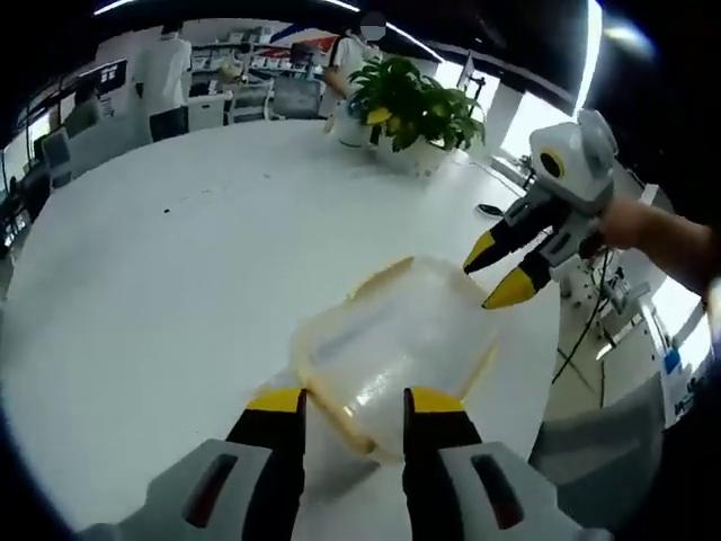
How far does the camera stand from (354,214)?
389 millimetres

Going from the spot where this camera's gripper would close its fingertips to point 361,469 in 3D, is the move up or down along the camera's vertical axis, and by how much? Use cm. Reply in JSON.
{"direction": "down", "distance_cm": 10.0}

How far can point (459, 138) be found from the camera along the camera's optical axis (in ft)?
1.74

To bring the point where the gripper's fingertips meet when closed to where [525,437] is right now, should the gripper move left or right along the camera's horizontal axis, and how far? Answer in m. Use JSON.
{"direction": "right", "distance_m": 0.197}

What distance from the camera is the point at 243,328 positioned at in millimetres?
207

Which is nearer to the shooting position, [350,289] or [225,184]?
[350,289]

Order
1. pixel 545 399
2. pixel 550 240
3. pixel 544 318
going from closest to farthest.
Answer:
pixel 550 240, pixel 545 399, pixel 544 318

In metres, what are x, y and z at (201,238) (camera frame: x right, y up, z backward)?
(-0.211, 0.055, -0.268)

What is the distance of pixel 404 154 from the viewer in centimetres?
56.7

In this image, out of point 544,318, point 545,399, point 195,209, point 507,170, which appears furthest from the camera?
point 507,170

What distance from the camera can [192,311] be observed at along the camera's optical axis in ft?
0.65

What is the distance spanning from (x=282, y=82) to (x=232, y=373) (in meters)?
2.49

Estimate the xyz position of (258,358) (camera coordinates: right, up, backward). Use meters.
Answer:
(-0.088, -0.071, -0.191)

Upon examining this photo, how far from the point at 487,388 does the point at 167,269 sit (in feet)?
1.31

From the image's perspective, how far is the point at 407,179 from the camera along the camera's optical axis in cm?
58.7

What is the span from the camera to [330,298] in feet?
0.85

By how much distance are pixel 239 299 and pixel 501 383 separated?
0.31 metres

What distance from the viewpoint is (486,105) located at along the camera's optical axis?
358.8 cm

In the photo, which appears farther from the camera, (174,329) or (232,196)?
(232,196)

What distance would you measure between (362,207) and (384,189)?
121 mm

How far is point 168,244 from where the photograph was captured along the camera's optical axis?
24.6 centimetres

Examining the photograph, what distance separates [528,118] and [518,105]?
367 millimetres

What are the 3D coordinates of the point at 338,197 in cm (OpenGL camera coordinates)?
(-3.6, 14.9, -42.0)

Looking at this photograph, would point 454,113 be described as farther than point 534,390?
Yes

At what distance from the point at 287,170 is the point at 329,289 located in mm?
331

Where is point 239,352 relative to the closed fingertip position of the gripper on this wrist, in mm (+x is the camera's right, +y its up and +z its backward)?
(-104, -15, -65)

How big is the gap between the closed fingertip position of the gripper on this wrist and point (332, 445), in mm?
88
